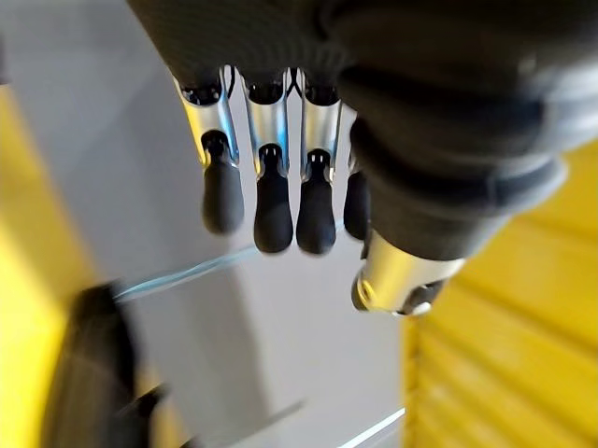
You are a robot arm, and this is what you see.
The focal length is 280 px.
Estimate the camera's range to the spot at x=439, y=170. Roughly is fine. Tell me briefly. About 60 mm.
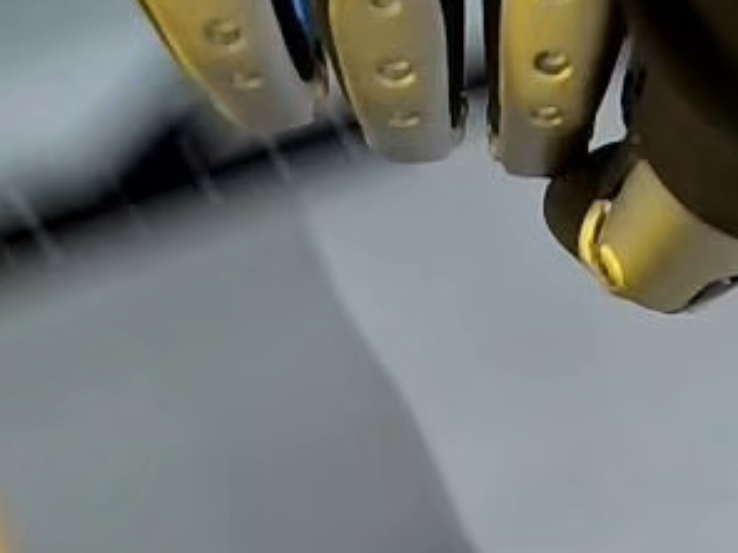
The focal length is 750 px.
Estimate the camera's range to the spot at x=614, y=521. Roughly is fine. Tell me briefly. About 757 mm.
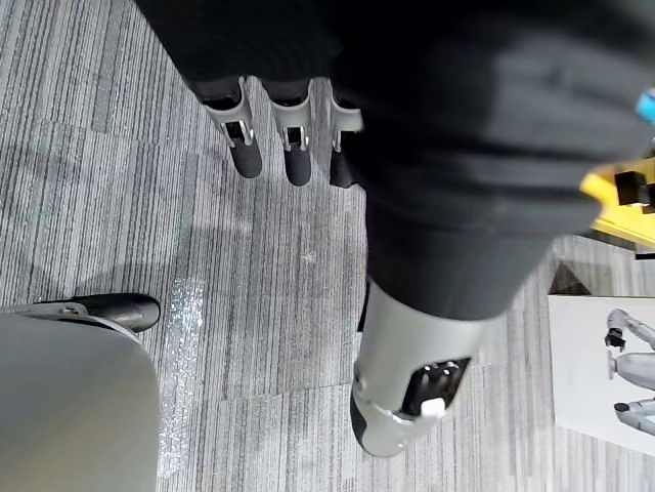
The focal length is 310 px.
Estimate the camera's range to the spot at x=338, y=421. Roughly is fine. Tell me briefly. About 671 mm.
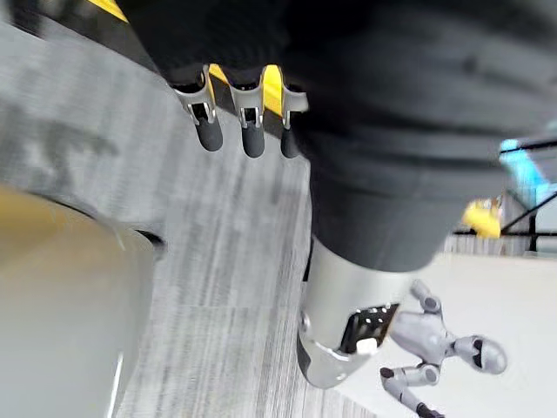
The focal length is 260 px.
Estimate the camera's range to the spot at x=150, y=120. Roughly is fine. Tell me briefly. About 555 mm.
